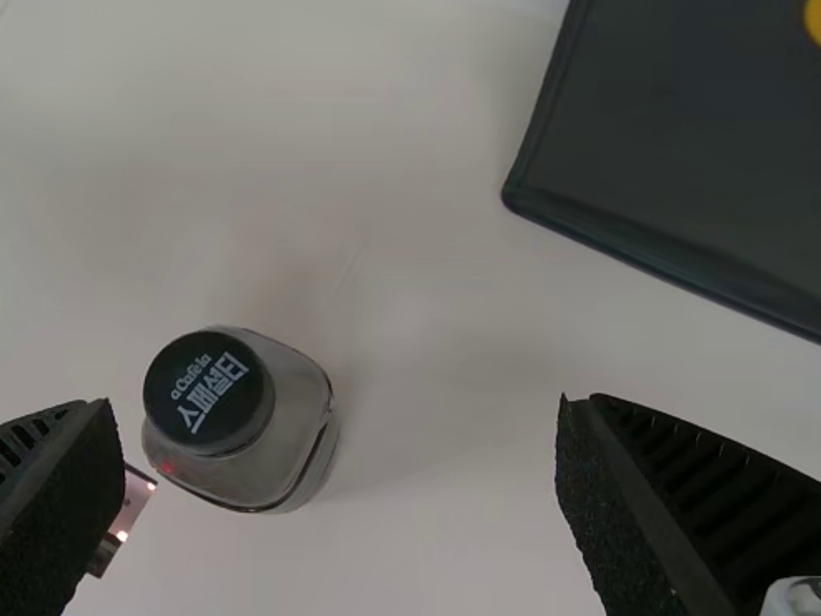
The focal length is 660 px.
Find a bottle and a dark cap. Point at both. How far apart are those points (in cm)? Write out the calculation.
Bottle: at (242, 428), depth ~ 20.7 cm
Dark cap: at (208, 387), depth ~ 20.9 cm
Difference across the image ~ 1.7 cm
Depth difference = 20.9 - 20.7 = 0.2 cm
Total distance = sqrt(difference across the image**2 + depth difference**2) = sqrt(1.7**2 + 0.2**2) = 1.7 cm
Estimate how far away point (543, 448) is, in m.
0.367
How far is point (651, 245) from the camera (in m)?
0.372
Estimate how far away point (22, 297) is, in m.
0.389
